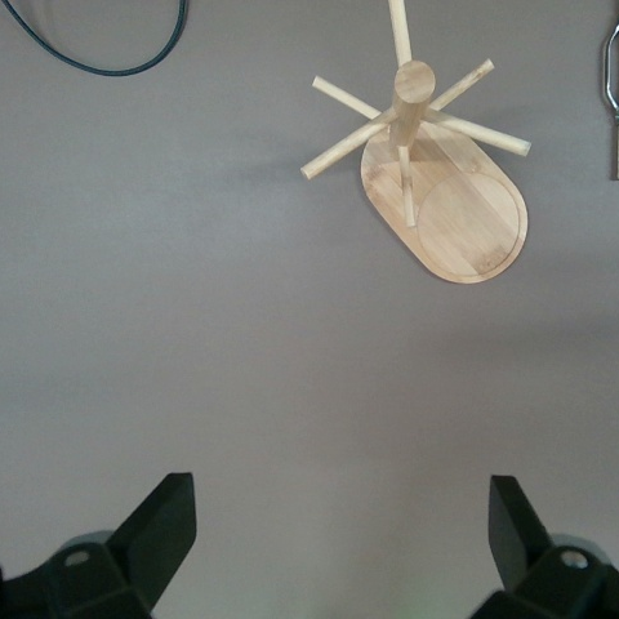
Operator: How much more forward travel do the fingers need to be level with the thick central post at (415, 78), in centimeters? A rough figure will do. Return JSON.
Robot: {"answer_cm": 14}
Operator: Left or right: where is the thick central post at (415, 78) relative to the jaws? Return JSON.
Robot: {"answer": "right"}
